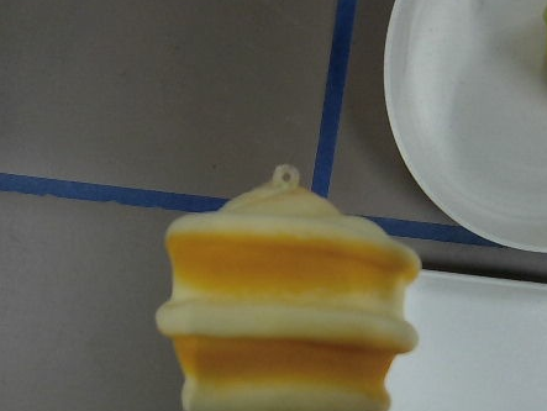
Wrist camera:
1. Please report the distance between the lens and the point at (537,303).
35.2 cm
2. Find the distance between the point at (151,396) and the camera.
34.4 cm
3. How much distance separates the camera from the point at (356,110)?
32.4 cm
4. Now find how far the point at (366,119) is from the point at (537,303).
15.3 cm
